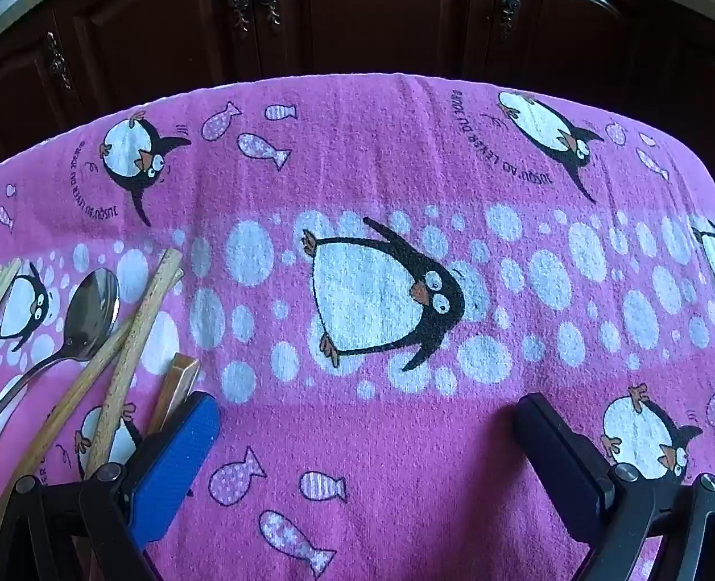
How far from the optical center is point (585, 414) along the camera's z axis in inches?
3.76

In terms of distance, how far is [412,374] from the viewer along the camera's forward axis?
107 millimetres

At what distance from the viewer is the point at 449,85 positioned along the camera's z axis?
0.441 feet

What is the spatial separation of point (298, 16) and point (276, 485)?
607mm

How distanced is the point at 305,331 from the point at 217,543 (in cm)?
7.5

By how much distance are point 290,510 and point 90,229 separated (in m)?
0.15

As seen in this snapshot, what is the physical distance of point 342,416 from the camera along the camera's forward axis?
0.332ft

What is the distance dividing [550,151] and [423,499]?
142mm

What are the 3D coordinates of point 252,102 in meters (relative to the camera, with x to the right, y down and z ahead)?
(-0.046, -0.083, 0.133)

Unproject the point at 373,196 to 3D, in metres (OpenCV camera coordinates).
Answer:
(0.006, -0.034, 0.126)

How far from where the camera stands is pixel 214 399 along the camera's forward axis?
10.1cm

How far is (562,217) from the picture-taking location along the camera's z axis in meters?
0.12

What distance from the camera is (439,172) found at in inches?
4.96

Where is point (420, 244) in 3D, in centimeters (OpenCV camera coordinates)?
(2.2, -1.6, 12.2)

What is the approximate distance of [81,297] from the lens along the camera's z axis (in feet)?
0.39

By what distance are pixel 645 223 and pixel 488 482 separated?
131 mm

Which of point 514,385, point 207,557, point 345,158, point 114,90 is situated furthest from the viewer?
point 114,90

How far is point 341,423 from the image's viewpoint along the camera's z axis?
0.328ft

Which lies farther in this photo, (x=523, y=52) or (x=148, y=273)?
(x=523, y=52)

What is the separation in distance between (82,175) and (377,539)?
202 millimetres

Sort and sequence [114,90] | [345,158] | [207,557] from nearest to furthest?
[207,557] → [345,158] → [114,90]

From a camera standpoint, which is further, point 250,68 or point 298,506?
point 250,68

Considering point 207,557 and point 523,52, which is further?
point 523,52
